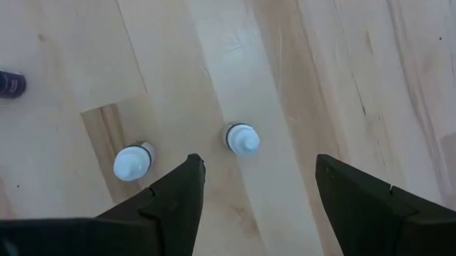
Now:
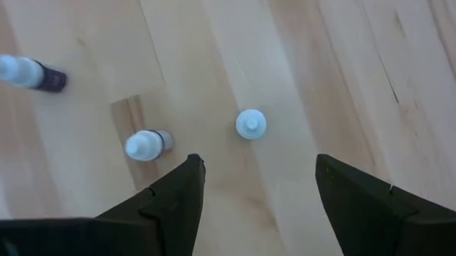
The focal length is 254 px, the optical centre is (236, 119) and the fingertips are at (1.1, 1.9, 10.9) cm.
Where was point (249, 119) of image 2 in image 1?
[236, 131]
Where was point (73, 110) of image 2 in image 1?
[34, 119]
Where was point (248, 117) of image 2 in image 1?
[236, 130]
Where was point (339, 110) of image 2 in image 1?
[317, 122]
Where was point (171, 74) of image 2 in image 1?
[153, 82]
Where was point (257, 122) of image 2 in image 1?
[244, 135]
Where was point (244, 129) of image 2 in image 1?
[230, 141]
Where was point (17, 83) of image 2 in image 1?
out of view
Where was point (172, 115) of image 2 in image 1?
[155, 126]
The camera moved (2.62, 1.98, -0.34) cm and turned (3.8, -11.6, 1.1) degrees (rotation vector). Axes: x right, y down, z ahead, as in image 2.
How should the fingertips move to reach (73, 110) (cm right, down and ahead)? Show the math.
In image 1: (34, 119)
Lens distortion: small
With the camera's turn undone = (34, 119) rotated by (-3.8, 11.6, -1.1) degrees = (107, 138)
Shift in x = 107 - 73 = 34 px
Pixels from centre = 107 - 236 = -129 px
Depth = (focal length * move right - pixels from centre * move ahead) / shift = (254 * 2.62 - (-129) * (-0.34)) / 34 = (665.48 - 43.86) / 34 = 621.62 / 34 = 18.3 cm
Right of the camera ≈ -11.9 cm
Down from the camera ≈ -0.7 cm
Offset = (right, down, depth) - fingertips = (-11.9, -0.7, 18.3) - (1.1, 1.9, 10.9) = (-13.0, -2.6, 7.4) cm
Would the fingertips close on that exact spot? no
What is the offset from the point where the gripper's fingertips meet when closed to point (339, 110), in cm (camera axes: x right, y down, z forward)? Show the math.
In image 1: (317, 122)
Lens distortion: small
With the camera's turn undone = (317, 122) rotated by (-3.8, 11.6, -1.1) degrees = (379, 138)
Shift in x = 379 - 339 = 40 px
Pixels from centre = 379 - 236 = 143 px
Depth = (focal length * move right - pixels from centre * move ahead) / shift = (254 * 2.62 - 143 * (-0.34)) / 40 = (665.48 - (-48.62)) / 40 = 714.1 / 40 = 17.9 cm
Right of the camera = (x - centre x) * depth / focal length = (339 - 236) * 17.9 / 254 = 7.3 cm
Down from the camera = (y - centre y) * depth / focal length = (110 - 119) * 17.9 / 254 = -0.6 cm
Offset = (right, down, depth) - fingertips = (7.3, -0.6, 17.9) - (1.1, 1.9, 10.9) = (6.2, -2.5, 7.0) cm
Would the fingertips close on that exact spot? no
